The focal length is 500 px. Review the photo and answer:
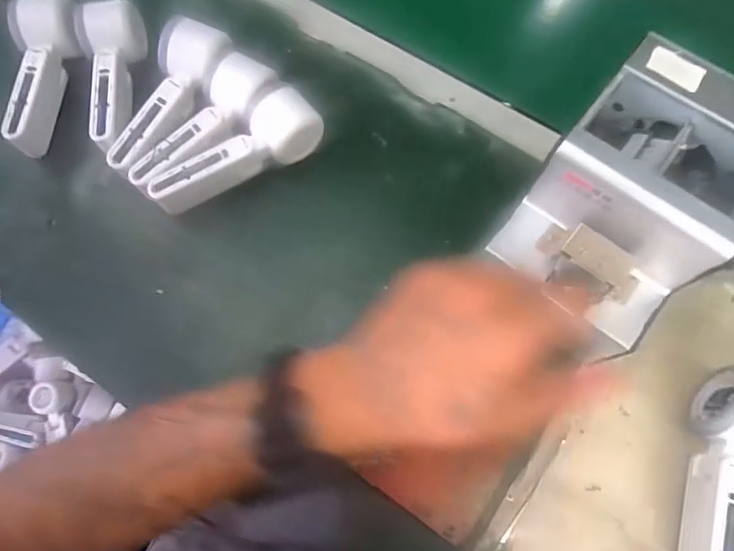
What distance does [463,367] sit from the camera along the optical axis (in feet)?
0.815

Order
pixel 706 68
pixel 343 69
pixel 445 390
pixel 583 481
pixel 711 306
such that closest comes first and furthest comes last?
pixel 445 390, pixel 706 68, pixel 583 481, pixel 711 306, pixel 343 69

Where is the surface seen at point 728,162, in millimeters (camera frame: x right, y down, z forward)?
(246, -77, 353)

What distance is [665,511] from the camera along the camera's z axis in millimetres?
389

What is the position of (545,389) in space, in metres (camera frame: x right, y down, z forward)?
(0.089, 0.057, 0.255)

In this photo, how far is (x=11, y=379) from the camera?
0.796 meters

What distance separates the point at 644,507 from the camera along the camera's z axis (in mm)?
389

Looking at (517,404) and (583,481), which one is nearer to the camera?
(517,404)

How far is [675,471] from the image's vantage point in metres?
0.397

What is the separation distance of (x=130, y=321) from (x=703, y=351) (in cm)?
48.3

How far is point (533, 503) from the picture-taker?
0.386 metres

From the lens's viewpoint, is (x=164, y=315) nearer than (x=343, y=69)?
Yes

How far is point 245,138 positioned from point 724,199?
14.87 inches

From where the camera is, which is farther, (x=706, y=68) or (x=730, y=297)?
(x=730, y=297)

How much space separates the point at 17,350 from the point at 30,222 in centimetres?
47.8

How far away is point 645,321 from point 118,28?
1.718 ft

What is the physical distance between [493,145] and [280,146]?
201mm

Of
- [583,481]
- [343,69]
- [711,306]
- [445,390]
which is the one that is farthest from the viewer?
[343,69]

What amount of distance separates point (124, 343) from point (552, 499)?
14.58 inches

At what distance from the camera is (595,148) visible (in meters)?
0.331

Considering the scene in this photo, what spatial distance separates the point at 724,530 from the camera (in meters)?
0.347

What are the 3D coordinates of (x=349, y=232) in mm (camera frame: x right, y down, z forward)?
(-17, -38, 444)

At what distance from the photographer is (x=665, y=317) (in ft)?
1.401
